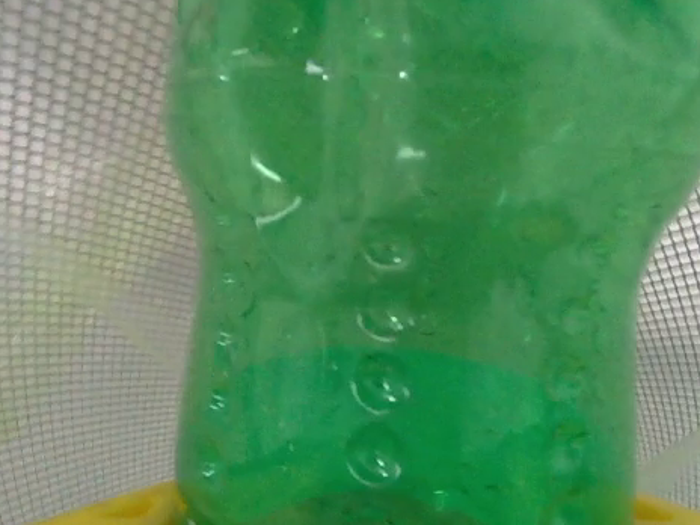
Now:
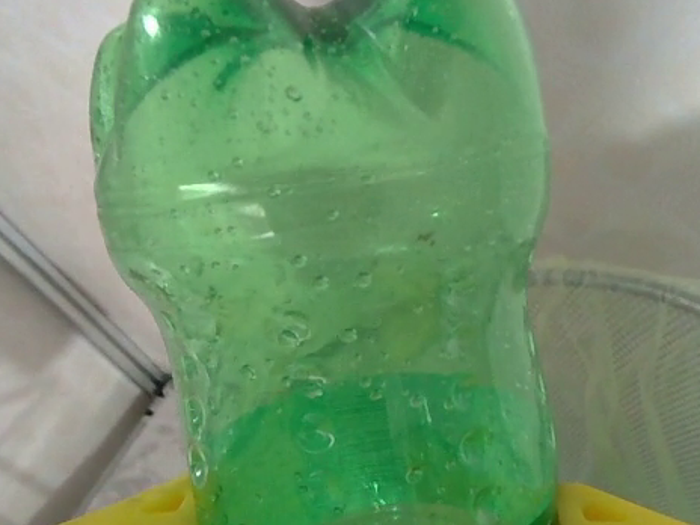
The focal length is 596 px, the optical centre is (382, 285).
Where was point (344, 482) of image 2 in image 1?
moved
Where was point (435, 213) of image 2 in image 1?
moved
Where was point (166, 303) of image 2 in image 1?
moved
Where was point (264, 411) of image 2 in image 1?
moved
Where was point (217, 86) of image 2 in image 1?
moved
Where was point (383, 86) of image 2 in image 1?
moved
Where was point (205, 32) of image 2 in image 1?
moved
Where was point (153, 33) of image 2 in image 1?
moved
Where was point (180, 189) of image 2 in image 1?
moved
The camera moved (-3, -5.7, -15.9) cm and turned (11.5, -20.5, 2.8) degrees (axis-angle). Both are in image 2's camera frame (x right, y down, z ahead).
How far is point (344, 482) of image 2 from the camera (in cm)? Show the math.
In image 1: it moved, so can't triangulate
Depth by eye ≈ 6.6 cm
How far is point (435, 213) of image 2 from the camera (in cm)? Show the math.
In image 1: it moved, so can't triangulate
Depth by eye ≈ 7.3 cm
